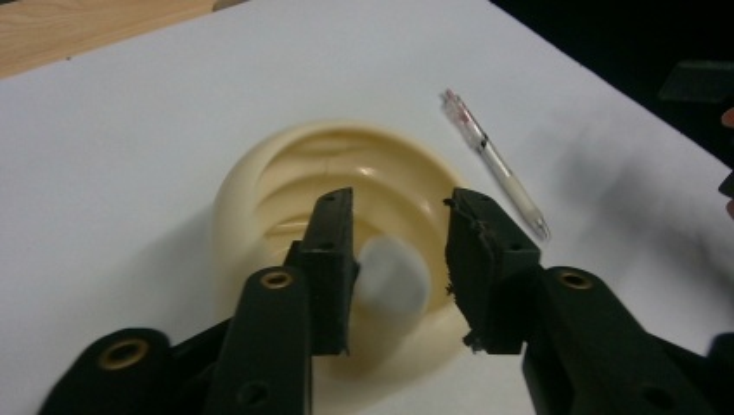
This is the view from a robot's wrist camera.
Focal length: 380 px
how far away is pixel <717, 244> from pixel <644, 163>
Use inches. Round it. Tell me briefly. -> Just about 4 in.
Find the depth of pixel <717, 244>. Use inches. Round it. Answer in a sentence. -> The camera is 13 in from pixel <717, 244>.
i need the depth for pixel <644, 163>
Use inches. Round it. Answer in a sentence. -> It's about 14 in away.
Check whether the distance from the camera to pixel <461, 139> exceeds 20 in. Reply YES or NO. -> NO
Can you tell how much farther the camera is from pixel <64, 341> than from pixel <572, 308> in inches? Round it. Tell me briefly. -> Estimated 4 in.
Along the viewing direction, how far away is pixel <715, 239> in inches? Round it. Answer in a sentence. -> That's 13 in.
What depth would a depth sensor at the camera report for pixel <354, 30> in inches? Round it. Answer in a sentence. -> It's 14 in away.
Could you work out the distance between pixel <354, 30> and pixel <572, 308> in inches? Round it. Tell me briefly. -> Looks like 13 in.
